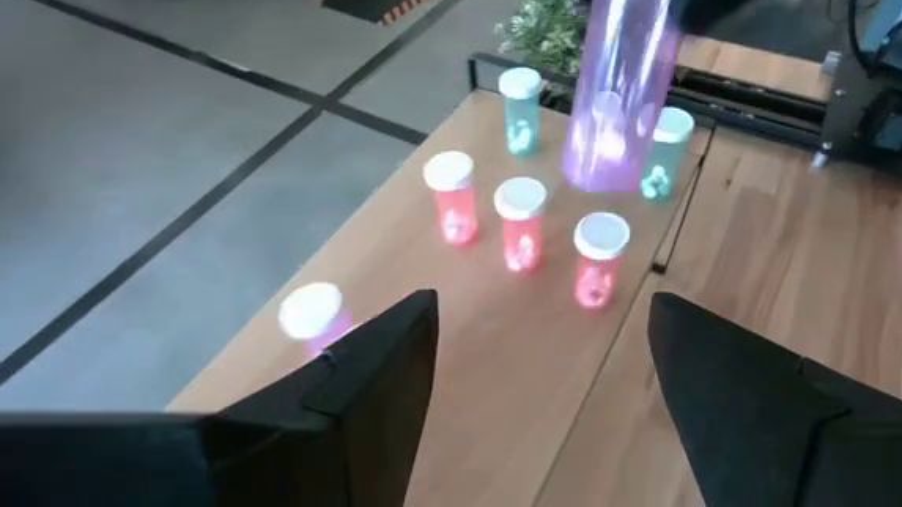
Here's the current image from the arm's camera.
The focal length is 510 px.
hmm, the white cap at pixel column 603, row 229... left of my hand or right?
Right
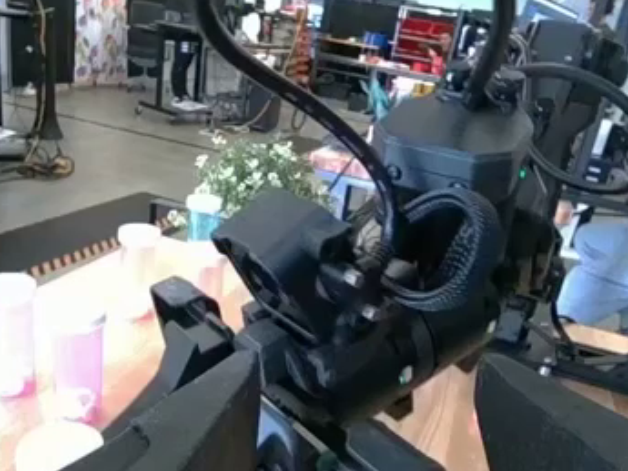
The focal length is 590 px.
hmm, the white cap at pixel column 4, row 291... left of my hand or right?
Left
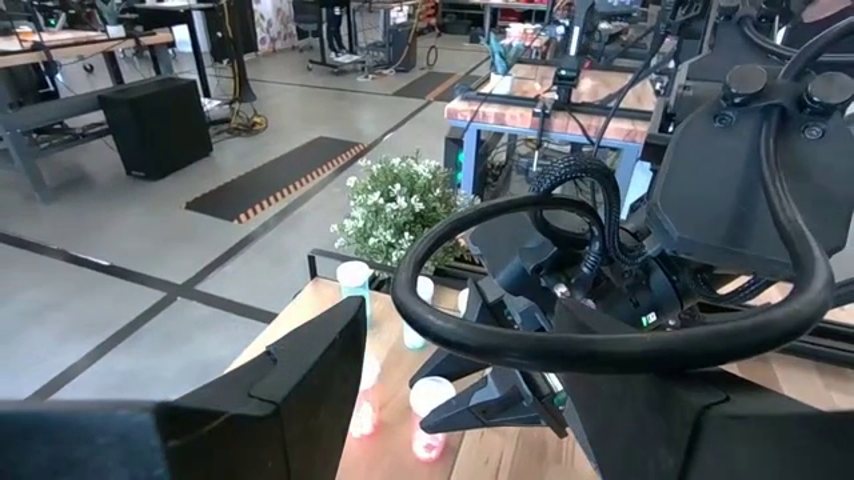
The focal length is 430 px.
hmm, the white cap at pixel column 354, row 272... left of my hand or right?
Left
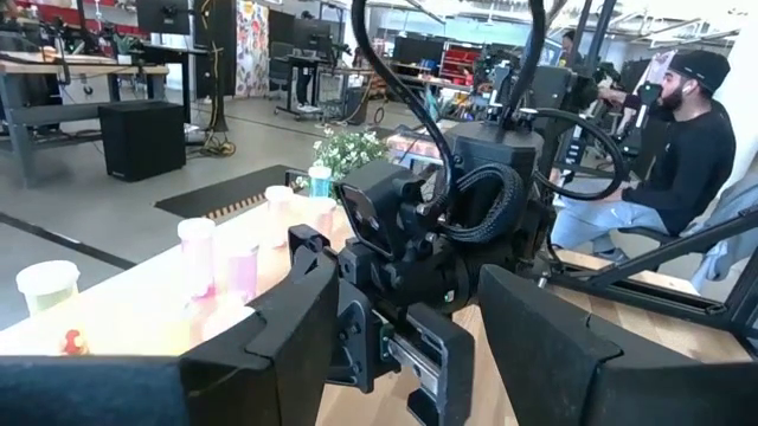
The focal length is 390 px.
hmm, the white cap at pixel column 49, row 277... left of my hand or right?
Left
